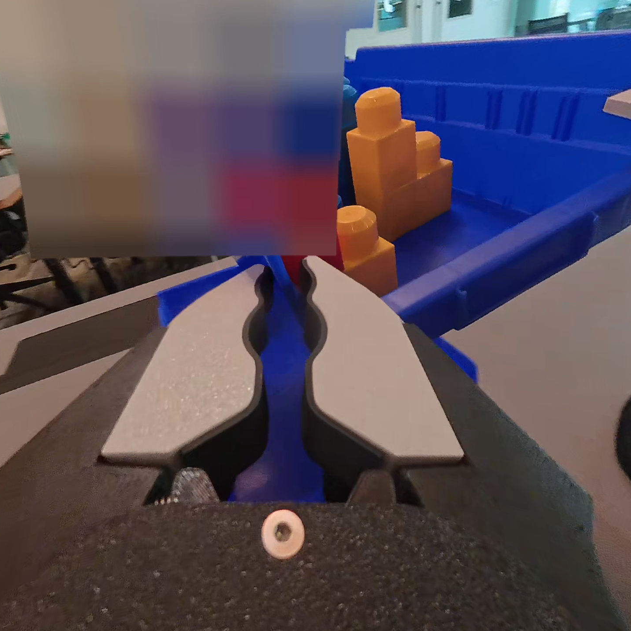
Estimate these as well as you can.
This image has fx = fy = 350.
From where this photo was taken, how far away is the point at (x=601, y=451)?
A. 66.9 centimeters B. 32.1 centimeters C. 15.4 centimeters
B
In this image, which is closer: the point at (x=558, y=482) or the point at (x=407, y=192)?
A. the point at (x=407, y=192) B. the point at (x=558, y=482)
B
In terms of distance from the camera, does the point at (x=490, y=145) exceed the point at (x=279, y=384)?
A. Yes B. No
B
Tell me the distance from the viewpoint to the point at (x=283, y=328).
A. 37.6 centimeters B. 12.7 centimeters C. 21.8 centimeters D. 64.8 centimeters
A
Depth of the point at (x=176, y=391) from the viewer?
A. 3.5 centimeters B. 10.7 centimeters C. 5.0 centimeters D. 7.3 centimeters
D
